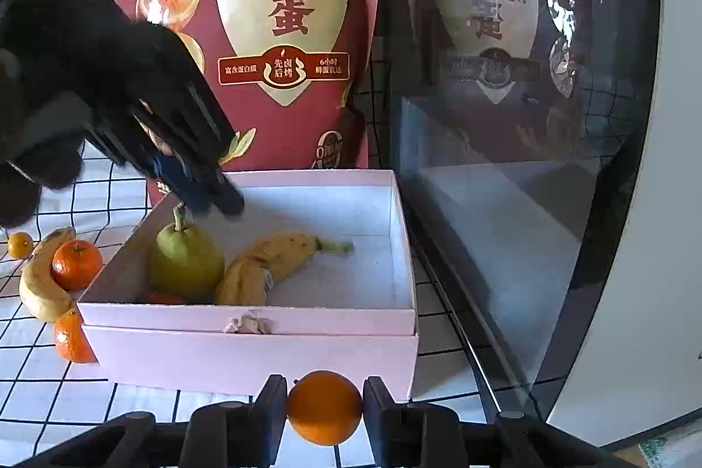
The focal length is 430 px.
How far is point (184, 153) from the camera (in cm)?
18.1
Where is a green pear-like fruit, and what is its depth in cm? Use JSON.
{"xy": [185, 261], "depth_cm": 28.8}
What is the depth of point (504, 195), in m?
0.20
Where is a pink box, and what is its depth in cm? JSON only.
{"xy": [344, 315], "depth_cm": 21.3}
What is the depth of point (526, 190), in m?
0.17
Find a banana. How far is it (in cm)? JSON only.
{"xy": [45, 300], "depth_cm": 29.7}
